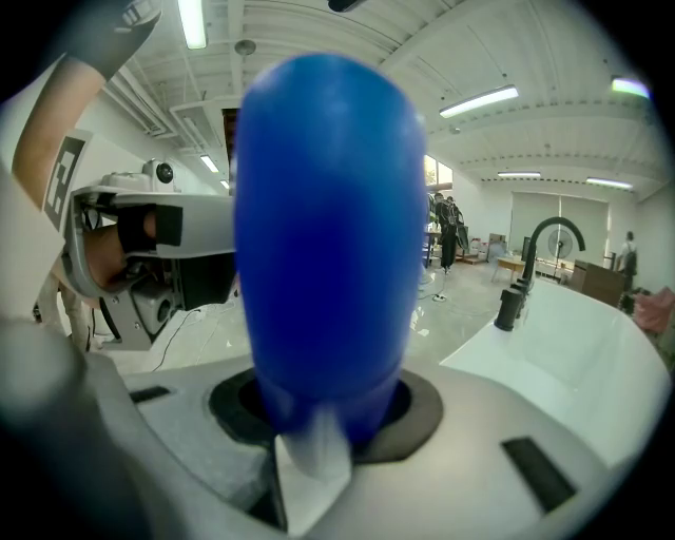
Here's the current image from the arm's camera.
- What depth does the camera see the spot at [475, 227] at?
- It's roughly 4.44m from the lens.
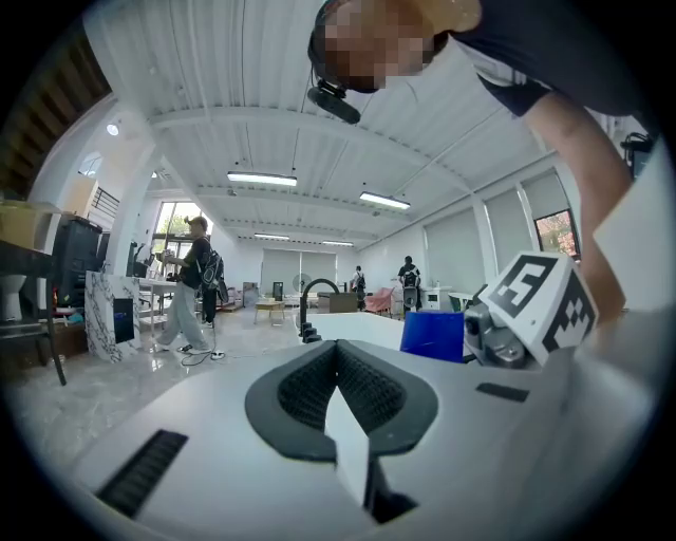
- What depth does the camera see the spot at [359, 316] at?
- It's roughly 1.48m from the lens.
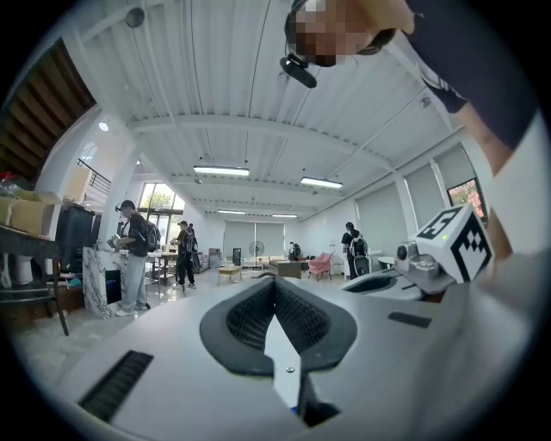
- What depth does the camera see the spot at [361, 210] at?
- It's roughly 3.69m from the lens.
